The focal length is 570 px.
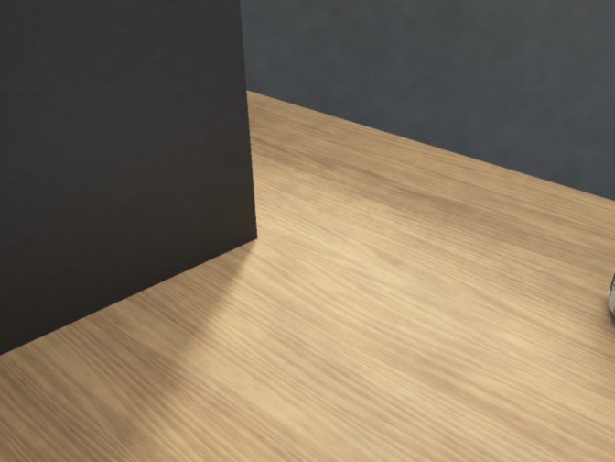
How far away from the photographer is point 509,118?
704 millimetres

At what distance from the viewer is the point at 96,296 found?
0.390 m

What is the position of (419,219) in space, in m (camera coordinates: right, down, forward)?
(0.096, -0.010, 0.490)

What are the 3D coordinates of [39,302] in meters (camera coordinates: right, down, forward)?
(-0.168, 0.045, 0.365)

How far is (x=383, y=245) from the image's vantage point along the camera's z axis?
18.03 inches

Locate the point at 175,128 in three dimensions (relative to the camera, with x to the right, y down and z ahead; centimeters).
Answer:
(-8.6, -6.7, 37.8)

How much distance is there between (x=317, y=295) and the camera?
0.406 m

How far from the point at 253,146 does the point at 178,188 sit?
0.236 metres

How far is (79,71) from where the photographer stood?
324mm

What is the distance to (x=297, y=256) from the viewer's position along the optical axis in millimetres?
447

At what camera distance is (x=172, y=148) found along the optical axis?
15.07 inches

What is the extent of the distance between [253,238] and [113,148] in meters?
0.145

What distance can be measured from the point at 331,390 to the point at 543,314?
158 mm

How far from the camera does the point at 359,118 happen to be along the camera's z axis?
863 millimetres

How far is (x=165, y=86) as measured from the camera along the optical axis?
14.23 inches
